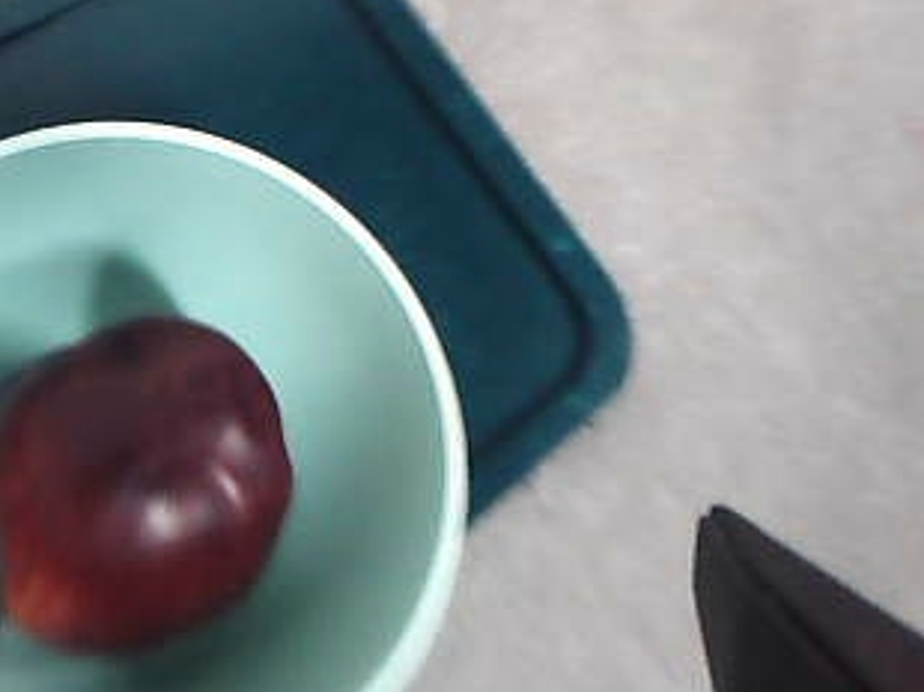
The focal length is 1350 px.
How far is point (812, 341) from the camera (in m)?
0.37
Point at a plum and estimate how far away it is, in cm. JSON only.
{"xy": [135, 481], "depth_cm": 23.0}
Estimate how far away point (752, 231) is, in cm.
37.8
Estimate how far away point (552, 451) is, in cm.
33.0
